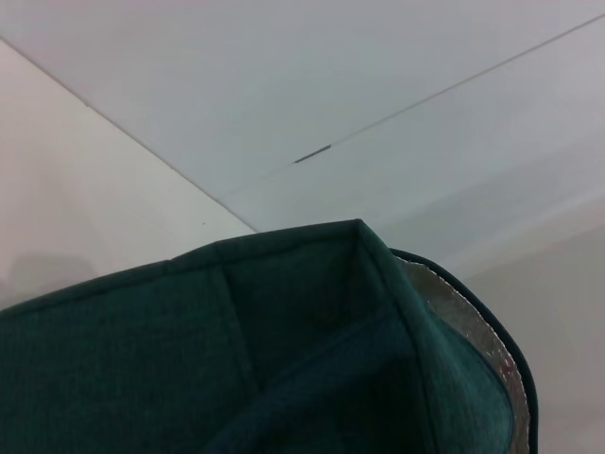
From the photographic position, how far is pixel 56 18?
0.35 meters

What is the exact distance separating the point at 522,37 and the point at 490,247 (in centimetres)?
77.8

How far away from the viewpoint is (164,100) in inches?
17.90

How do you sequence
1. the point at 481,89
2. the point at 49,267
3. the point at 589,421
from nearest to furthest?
the point at 49,267 < the point at 481,89 < the point at 589,421

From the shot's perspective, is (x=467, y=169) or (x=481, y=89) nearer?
(x=481, y=89)

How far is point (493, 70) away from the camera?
569mm

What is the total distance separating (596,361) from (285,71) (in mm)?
1237

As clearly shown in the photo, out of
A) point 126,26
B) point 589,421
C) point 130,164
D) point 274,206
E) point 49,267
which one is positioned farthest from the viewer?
point 589,421

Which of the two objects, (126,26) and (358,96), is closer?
(126,26)

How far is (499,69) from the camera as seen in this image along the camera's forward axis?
57.1 centimetres

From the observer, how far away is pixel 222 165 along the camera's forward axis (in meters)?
0.57

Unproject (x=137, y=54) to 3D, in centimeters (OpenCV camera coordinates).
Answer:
(-11.0, -12.1, 40.1)

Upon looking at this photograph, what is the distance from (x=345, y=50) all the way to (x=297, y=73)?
0.140 feet

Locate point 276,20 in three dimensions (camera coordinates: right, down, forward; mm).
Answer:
(-14, -149, 411)

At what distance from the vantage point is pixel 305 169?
0.64 meters

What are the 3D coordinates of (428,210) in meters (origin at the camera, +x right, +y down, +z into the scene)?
(0.206, -0.030, 0.899)

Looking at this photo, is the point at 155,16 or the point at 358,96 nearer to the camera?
the point at 155,16

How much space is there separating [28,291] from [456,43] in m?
0.40

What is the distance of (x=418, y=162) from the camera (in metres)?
0.72

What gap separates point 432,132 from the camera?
2.141ft

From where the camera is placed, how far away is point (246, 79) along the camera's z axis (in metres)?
0.46

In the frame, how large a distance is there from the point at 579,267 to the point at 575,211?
288 mm

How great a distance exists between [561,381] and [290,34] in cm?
125.7
